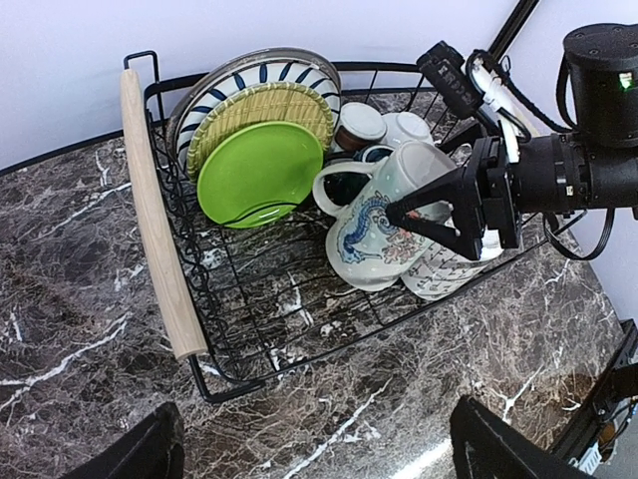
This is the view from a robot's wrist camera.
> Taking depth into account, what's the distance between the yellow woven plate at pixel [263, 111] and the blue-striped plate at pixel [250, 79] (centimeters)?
~4.1 centimetres
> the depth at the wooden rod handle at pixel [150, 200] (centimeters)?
~19.3 centimetres
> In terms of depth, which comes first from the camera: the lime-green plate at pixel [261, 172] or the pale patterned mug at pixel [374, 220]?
the pale patterned mug
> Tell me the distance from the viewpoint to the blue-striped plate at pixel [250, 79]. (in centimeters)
~30.9 centimetres
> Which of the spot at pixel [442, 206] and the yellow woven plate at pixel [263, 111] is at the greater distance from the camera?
the yellow woven plate at pixel [263, 111]
